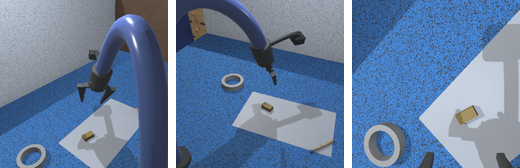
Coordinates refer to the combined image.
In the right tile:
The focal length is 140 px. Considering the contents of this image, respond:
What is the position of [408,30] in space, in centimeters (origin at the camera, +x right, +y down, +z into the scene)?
(-6.8, -13.7, 36.2)

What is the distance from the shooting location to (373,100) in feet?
1.321

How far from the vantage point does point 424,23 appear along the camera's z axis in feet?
1.137

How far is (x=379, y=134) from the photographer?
0.397 metres

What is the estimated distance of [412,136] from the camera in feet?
1.187

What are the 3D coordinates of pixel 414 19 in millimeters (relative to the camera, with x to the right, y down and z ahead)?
(-51, -162, 356)

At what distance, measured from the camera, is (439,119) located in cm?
33.4

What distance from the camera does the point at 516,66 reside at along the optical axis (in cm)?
27.0

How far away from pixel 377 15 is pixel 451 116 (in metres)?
0.331

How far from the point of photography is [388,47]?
384mm

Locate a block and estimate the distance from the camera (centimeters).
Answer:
[466, 115], 29.4 centimeters

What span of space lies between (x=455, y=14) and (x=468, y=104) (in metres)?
0.212

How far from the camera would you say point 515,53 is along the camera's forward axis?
0.889 feet

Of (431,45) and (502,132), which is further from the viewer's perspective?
(431,45)

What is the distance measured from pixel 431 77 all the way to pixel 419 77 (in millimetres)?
32

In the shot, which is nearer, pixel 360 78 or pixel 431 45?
pixel 431 45

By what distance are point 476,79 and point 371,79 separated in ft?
0.935
